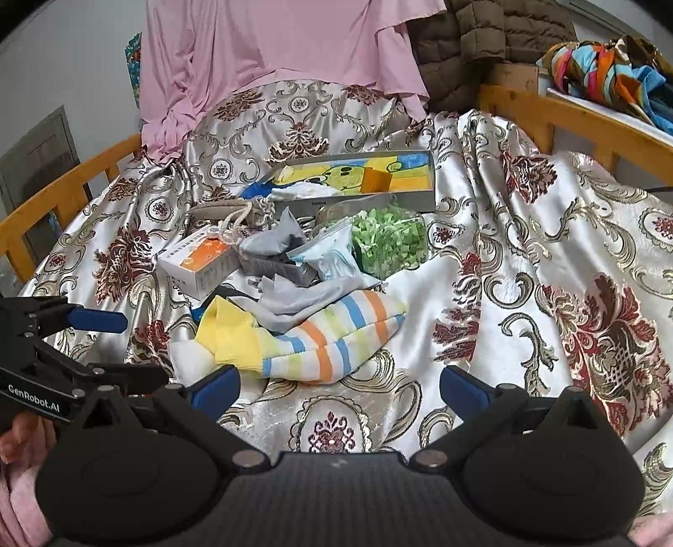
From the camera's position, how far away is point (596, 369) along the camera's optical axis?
0.684 feet

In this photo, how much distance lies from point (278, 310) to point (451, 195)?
13.76 inches

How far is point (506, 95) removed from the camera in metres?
0.576

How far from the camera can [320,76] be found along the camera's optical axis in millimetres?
892

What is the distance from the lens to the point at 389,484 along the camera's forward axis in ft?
0.161

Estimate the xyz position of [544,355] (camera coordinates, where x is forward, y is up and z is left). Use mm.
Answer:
(220, -53, -172)

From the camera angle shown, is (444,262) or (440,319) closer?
(440,319)

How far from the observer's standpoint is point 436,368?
24.2 centimetres

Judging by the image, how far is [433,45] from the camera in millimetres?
703

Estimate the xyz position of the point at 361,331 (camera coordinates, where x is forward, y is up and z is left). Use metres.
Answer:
(0.271, -0.034, -0.018)

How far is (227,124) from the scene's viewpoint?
0.734 metres

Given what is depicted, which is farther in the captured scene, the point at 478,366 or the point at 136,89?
the point at 136,89

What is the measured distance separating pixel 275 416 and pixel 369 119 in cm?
76.2

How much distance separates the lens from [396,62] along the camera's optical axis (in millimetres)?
732

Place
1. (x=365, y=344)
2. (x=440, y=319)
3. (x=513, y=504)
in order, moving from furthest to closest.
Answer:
(x=440, y=319) > (x=365, y=344) > (x=513, y=504)

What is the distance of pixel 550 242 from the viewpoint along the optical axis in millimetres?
322

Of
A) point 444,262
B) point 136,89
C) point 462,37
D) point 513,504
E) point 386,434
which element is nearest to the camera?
point 513,504

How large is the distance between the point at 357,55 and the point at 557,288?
1.123m

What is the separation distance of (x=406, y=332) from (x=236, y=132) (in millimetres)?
710

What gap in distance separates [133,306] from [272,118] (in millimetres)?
655

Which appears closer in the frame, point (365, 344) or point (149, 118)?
point (365, 344)

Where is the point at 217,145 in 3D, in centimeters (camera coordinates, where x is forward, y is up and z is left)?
(70.6, 38.4, 32.2)

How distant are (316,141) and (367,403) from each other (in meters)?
0.683
